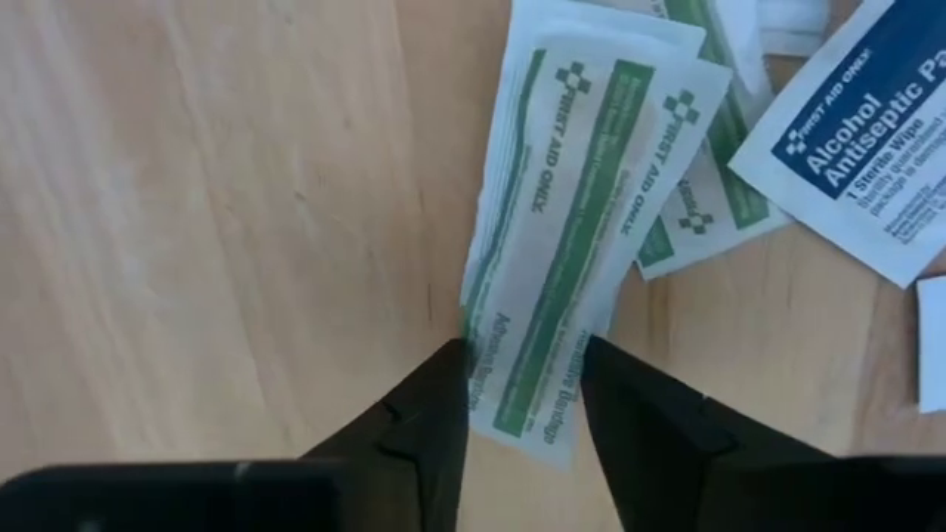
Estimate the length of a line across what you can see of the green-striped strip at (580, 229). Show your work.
Physical span ≈ 8.3 cm
Edge pixels: (512, 433), (637, 63)
Apparent span = √((637 − 512)² + (433 − 63)²) = 391 px
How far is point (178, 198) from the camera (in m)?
0.104
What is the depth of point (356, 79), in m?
0.093
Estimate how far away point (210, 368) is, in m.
0.118
